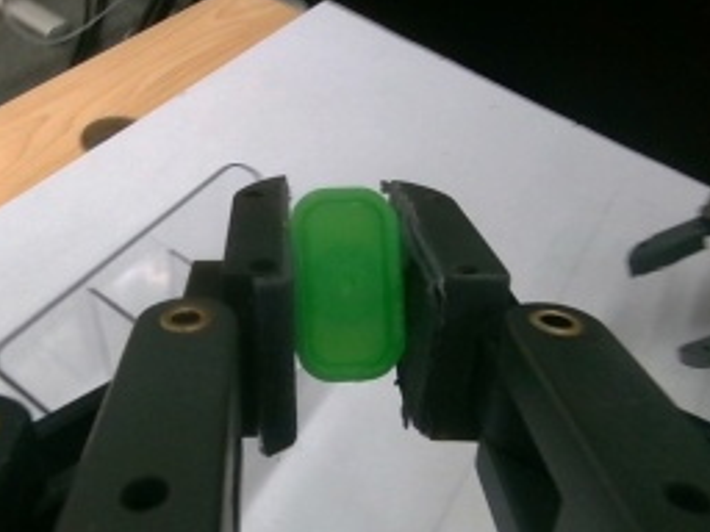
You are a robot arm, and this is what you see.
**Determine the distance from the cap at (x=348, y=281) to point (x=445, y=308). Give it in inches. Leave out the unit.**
0.7

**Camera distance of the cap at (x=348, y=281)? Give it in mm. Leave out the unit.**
100

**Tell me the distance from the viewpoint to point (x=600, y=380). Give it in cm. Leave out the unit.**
7.1

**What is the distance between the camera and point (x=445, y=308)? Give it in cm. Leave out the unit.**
8.8

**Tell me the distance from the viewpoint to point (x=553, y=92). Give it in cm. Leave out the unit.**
80.6

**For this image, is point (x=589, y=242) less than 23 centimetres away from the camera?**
nope

